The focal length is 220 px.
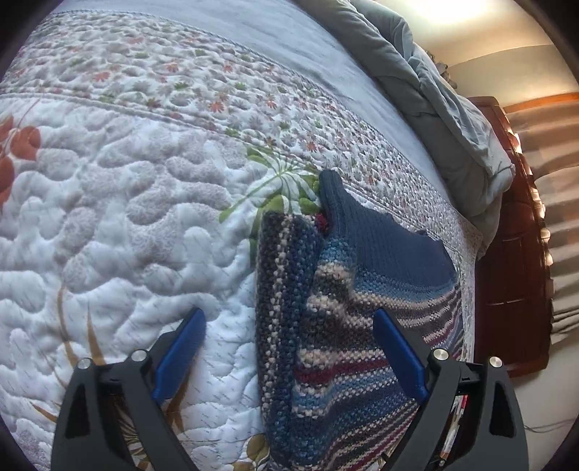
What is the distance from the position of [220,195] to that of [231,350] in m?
0.086

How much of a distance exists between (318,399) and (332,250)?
78 millimetres

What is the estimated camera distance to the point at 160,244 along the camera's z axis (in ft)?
0.306

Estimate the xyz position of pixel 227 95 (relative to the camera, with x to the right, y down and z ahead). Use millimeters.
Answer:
(-48, -117, 140)

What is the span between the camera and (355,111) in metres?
0.284

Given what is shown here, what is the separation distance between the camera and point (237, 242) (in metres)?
0.120

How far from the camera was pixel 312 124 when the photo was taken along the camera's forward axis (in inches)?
8.05

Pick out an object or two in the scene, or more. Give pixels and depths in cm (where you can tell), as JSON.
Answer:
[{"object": "dark wooden footboard", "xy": [514, 254]}, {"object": "white floral quilt", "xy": [127, 225], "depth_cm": 8.4}, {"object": "grey duvet", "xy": [434, 91], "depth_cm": 38.6}, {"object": "striped knit garment", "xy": [347, 326], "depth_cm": 13.0}]

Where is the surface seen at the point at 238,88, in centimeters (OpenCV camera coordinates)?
(-4.3, -13.3, 15.0)

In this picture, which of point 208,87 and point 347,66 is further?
point 347,66

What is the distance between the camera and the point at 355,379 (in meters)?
0.121

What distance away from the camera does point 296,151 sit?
17.5 centimetres

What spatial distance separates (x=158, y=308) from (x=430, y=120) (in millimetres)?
689

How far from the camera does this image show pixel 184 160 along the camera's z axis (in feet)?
0.357

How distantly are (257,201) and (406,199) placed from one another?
27.8 cm

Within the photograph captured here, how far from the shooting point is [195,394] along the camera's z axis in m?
0.086

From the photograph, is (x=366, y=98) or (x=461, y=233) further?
(x=461, y=233)

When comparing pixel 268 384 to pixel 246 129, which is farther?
pixel 246 129
